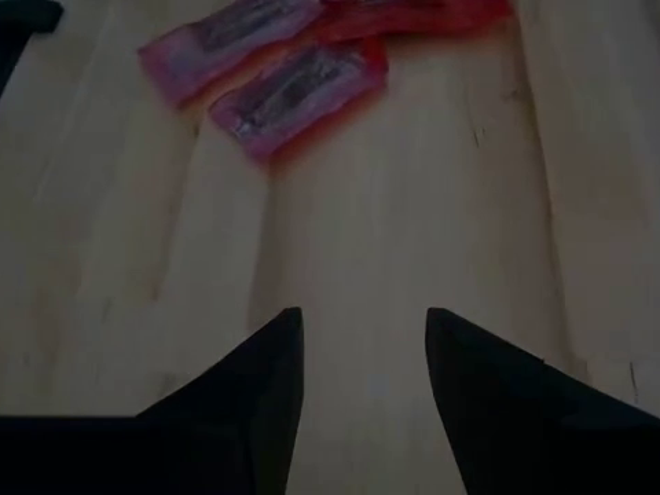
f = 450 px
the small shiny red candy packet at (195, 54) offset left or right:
9.3 centimetres left
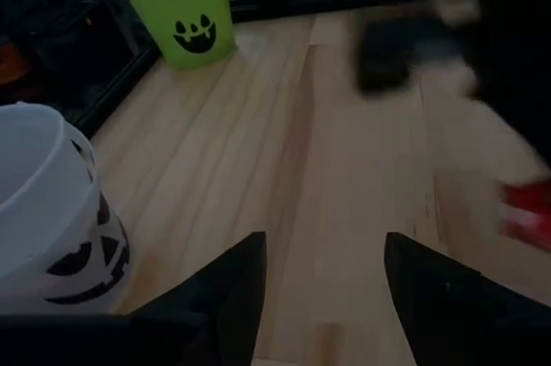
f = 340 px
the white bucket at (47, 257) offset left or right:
15.2 centimetres left
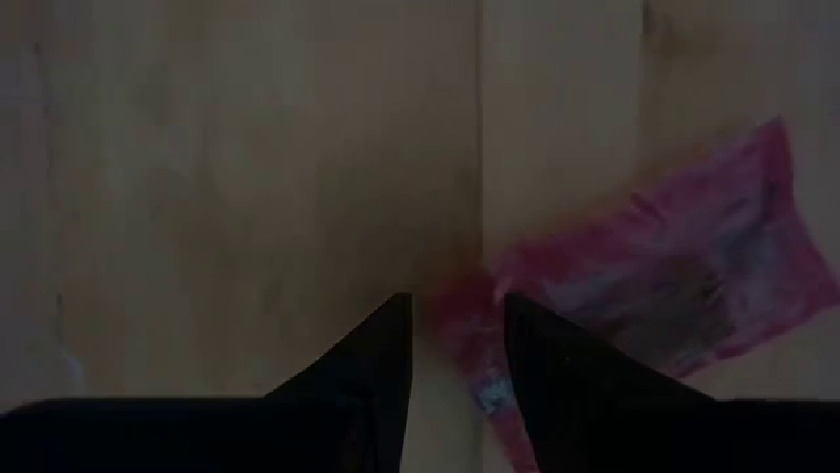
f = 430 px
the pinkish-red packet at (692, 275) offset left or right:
6.8 centimetres right
